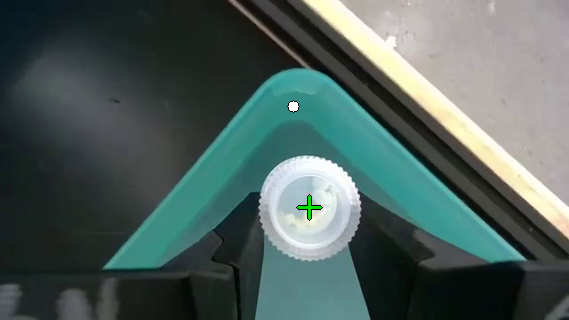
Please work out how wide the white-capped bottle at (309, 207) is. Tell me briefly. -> 1.3 inches
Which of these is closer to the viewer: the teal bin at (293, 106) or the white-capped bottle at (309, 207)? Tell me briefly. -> The white-capped bottle, it seems.
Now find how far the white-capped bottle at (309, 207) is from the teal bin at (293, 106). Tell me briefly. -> I'd say 3.0 inches.
